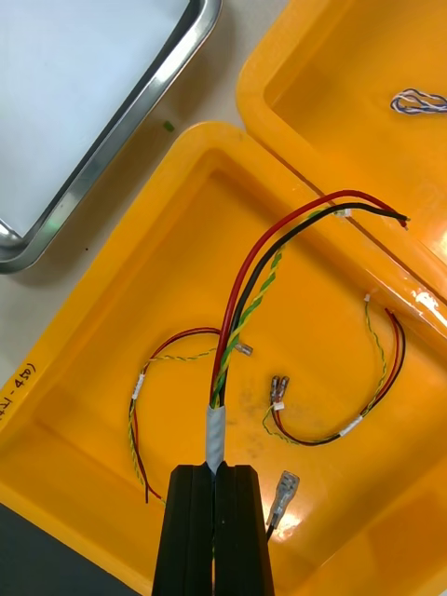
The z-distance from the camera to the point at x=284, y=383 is 0.298 meters.
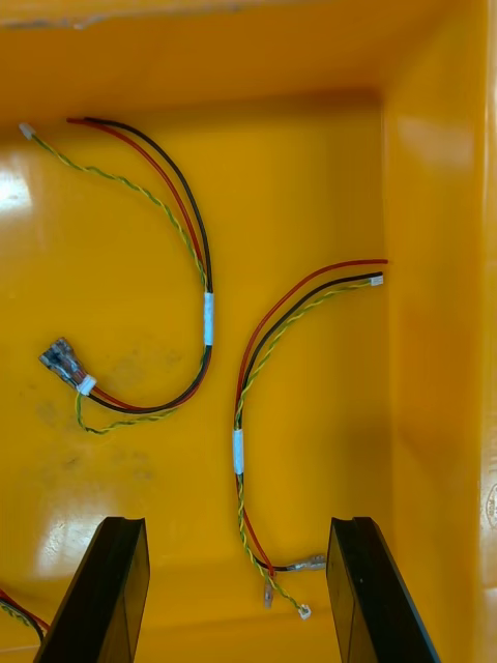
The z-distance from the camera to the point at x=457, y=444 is 0.155 meters.
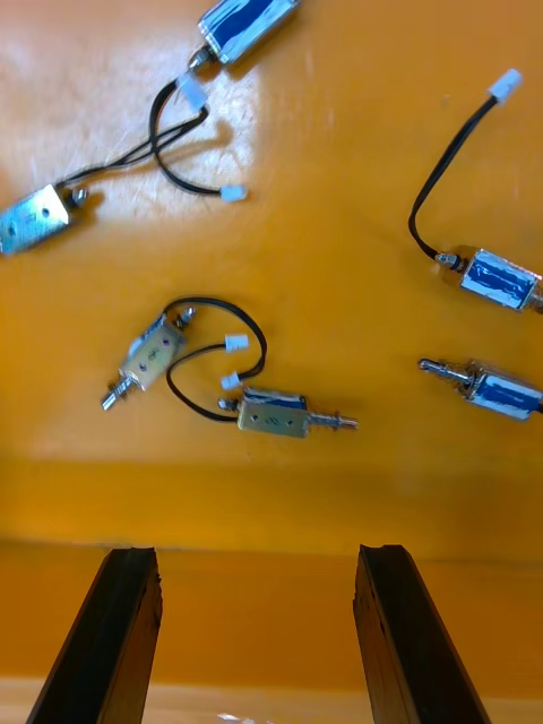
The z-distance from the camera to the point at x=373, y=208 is 0.174 meters.
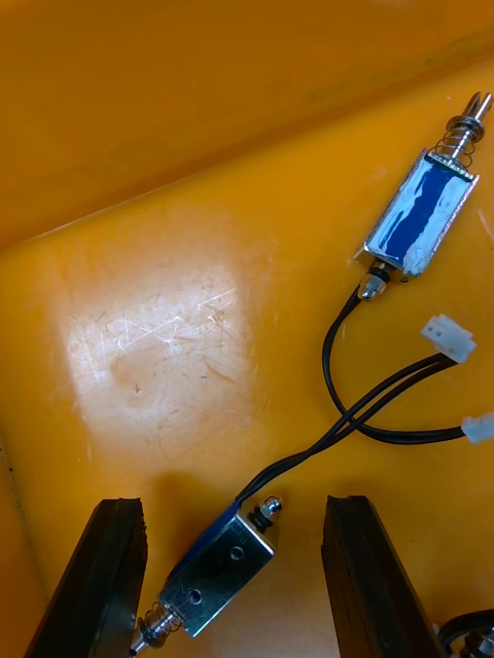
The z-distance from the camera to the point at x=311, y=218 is 0.118 meters.
